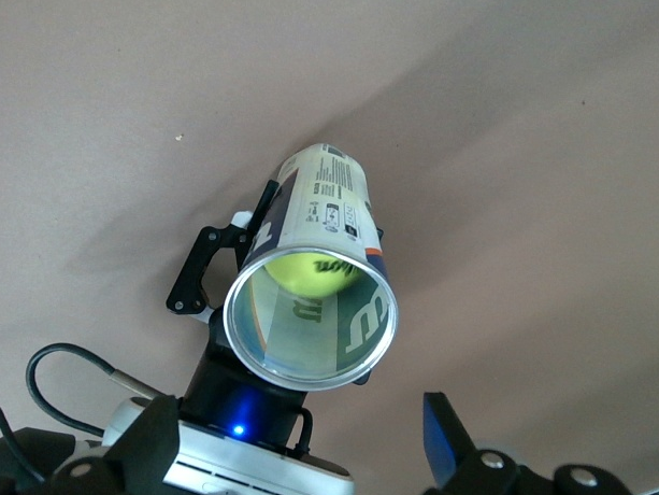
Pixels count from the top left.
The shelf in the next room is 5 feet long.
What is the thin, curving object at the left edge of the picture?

A black cable

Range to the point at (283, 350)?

approximately 217 mm

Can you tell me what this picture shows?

A black robot gripper is holding an open can with a yellow-green tennis ball inside, against a plain pale background.

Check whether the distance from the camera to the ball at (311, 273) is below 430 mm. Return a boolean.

true

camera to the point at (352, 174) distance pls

approximately 284 mm

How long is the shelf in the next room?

The shelf in the next room is 5 feet long.

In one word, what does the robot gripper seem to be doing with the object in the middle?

Holding

